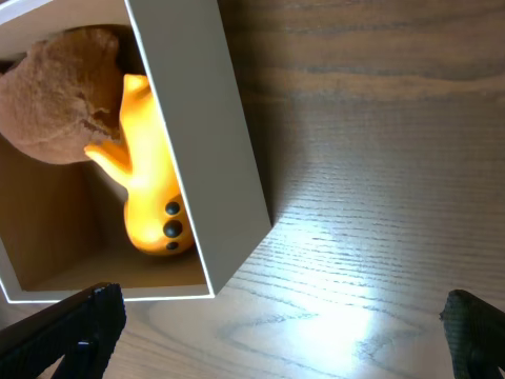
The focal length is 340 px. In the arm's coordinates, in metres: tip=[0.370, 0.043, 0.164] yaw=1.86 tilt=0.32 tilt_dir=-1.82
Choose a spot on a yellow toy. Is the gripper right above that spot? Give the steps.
Yellow toy: at (135, 162)
Going straight down, the gripper lands at: (346, 176)
Offset right in the picture ≈ -0.138 m
Offset up in the picture ≈ 0.013 m
Picture right, in the arm's axes = (cos(yaw), sin(yaw)) = (cos(1.86), sin(1.86)) = (-0.285, 0.958)
Picture up, in the arm's axes = (-sin(yaw), cos(yaw)) = (-0.958, -0.285)
Move = offset right · picture right + offset up · picture up = -0.138 · (-0.285, 0.958) + 0.013 · (-0.958, -0.285) = (0.027, -0.136) m
Target = tip + move = (0.370, 0.043) + (0.027, -0.136) = (0.397, -0.093) m
Distance to move = √(0.027² + (-0.136)²) = 0.139 m
Lined up (within 0.02 m)? 0.139 ≥ 0.02, so no
